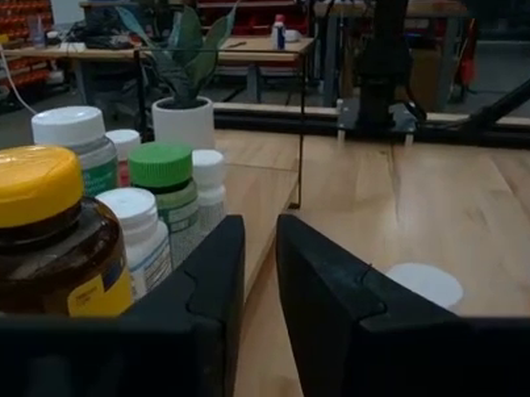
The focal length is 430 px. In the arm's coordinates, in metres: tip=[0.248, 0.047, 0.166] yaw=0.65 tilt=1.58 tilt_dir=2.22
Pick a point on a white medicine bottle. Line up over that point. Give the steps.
White medicine bottle: pixel (212, 180)
Spot straight below the gripper: below the picture
Error right in the picture ~ -0.022 m
Error up in the picture ~ 0.195 m
Picture right, in the arm's axes = (cos(yaw), sin(yaw)) = (cos(0.65), sin(0.65)) = (0.796, 0.605)
Picture up, in the arm's axes = (-sin(yaw), cos(yaw)) = (-0.605, 0.796)
Move = error right * picture right + error up * picture up = -0.022 * (0.796, 0.605) + 0.195 * (-0.605, 0.796) = (-0.135, 0.142) m
Goal = tip + move = (0.248, 0.047) + (-0.135, 0.142) = (0.113, 0.189) m
Distance to move = sqrt((-0.135)**2 + 0.142**2) = 0.196 m
Already lined up (within 0.02 m)? 0.196 >= 0.02, so no
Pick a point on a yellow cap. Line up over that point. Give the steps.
Yellow cap: pixel (16, 186)
Spot straight below the gripper: below the picture
Error right in the picture ~ -0.085 m
Error up in the picture ~ 0.042 m
Picture right, in the arm's axes = (cos(yaw), sin(yaw)) = (cos(0.65), sin(0.65)) = (0.796, 0.605)
Picture up, in the arm's axes = (-sin(yaw), cos(yaw)) = (-0.605, 0.796)
Move = error right * picture right + error up * picture up = -0.085 * (0.796, 0.605) + 0.042 * (-0.605, 0.796) = (-0.093, -0.018) m
Goal = tip + move = (0.248, 0.047) + (-0.093, -0.018) = (0.155, 0.029) m
Distance to move = sqrt((-0.093)**2 + (-0.018)**2) = 0.095 m
Already lined up (within 0.02 m)? 0.095 >= 0.02, so no
